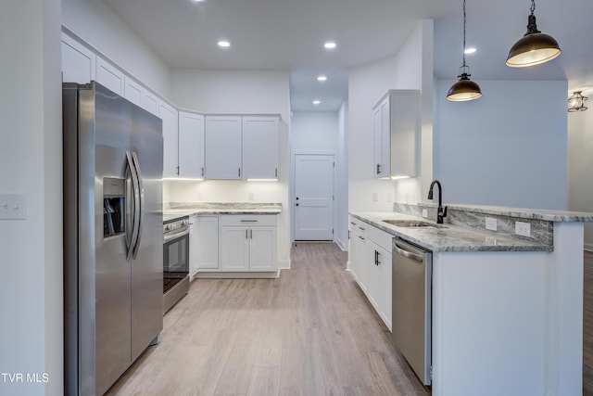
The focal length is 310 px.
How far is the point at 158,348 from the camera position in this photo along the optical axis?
2424 mm

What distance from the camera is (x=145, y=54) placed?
13.3ft

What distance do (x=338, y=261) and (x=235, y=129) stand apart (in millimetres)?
2849

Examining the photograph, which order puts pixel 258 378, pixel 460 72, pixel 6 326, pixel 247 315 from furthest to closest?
pixel 460 72 → pixel 247 315 → pixel 258 378 → pixel 6 326

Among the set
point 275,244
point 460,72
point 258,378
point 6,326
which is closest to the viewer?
point 6,326

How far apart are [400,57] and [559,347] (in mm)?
3737

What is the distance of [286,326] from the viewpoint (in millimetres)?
2816

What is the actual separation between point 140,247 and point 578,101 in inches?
316

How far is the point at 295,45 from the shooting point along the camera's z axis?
4078mm

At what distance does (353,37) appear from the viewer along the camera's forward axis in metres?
3.87

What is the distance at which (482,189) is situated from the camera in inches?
214

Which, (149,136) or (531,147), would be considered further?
(531,147)

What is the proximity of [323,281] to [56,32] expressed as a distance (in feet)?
12.1

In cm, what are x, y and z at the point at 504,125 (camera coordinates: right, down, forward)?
(365, -127, 545)

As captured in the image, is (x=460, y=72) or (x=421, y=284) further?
(x=460, y=72)

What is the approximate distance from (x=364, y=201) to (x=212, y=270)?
241cm

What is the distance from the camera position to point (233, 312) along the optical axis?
3162 mm

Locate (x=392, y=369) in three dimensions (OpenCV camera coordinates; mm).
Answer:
(657, 1175, 2129)

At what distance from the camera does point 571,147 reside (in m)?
6.45

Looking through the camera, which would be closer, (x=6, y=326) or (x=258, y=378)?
(x=6, y=326)

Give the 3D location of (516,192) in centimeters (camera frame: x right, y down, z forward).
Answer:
(385, -10, 543)

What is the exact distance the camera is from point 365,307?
3.28 m

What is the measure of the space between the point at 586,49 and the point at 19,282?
661 cm
